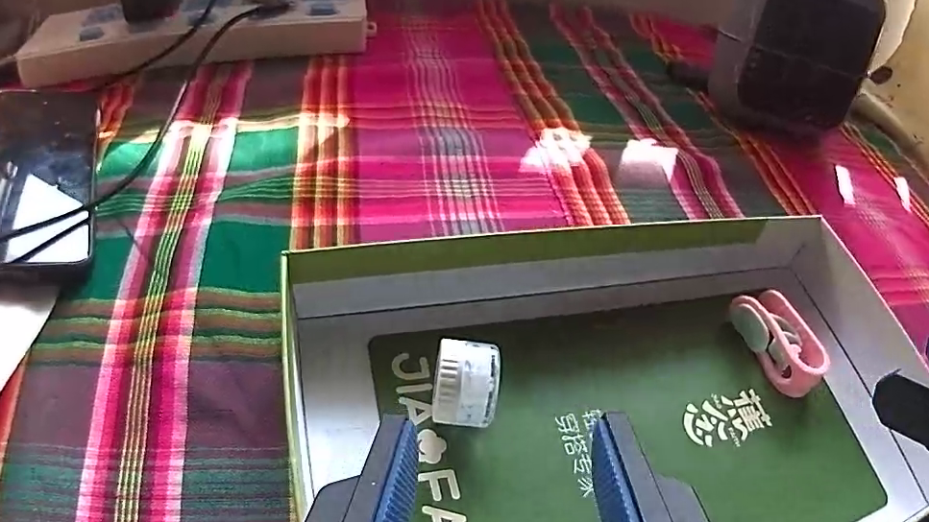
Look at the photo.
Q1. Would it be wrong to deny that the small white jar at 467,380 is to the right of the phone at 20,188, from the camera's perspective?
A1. Yes

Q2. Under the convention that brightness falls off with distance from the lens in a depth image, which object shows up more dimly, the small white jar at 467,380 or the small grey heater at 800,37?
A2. The small grey heater

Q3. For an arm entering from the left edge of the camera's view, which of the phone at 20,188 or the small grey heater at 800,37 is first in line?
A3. The phone

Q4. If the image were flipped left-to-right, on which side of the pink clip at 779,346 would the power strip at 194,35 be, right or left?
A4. Right

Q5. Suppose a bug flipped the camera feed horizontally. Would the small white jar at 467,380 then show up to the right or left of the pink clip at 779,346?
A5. Right

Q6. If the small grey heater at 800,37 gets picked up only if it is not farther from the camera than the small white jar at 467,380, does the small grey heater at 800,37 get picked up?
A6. No

